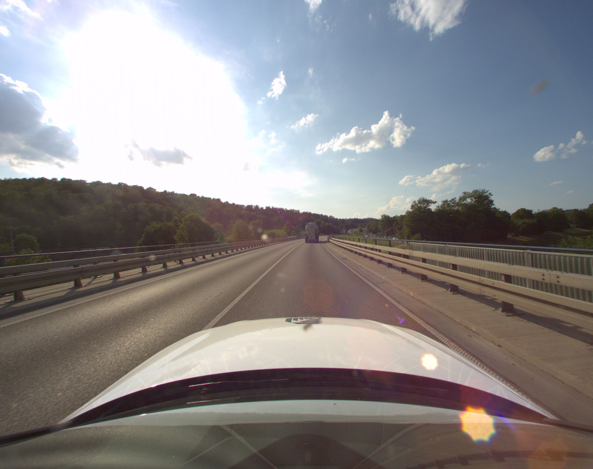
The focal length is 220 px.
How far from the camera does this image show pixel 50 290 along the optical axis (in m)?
5.68

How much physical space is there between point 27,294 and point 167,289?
304 centimetres

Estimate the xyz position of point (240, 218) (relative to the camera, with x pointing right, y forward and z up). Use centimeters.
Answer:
(-2163, 7987, 525)

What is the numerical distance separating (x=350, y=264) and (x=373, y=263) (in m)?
1.06

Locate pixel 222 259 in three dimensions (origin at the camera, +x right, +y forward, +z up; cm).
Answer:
(-460, 1308, -151)

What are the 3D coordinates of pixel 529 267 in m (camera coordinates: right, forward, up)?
(3.43, 3.33, -0.51)

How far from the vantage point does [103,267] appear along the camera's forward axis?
279 inches

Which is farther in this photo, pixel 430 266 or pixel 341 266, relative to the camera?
pixel 341 266

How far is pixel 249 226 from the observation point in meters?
75.7

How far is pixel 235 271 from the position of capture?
864cm

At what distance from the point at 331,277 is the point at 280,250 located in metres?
12.7

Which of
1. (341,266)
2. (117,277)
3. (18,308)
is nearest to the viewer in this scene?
(18,308)

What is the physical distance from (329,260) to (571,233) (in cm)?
2487

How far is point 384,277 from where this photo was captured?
22.8 feet

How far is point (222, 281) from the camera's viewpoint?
6.71 metres

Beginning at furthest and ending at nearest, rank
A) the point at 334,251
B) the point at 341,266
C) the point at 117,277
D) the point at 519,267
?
the point at 334,251 > the point at 341,266 > the point at 117,277 > the point at 519,267

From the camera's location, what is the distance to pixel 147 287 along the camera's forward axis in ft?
20.0

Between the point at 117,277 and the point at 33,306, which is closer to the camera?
the point at 33,306

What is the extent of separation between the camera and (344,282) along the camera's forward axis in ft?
21.1

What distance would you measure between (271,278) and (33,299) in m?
5.41

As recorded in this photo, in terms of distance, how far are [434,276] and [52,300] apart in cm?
943

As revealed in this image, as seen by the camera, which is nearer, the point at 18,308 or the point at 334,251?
the point at 18,308

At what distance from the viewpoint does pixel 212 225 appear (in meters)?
53.5
